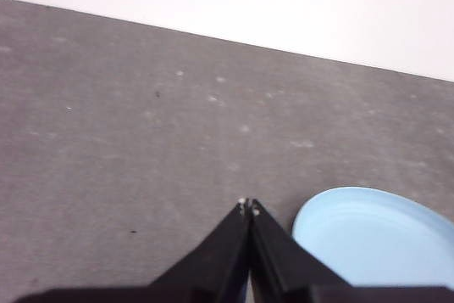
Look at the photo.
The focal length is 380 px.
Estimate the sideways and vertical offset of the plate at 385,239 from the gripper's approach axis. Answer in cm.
Right by 13.6 centimetres, then down by 15.9 centimetres
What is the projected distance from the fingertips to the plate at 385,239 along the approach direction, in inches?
8.1 inches
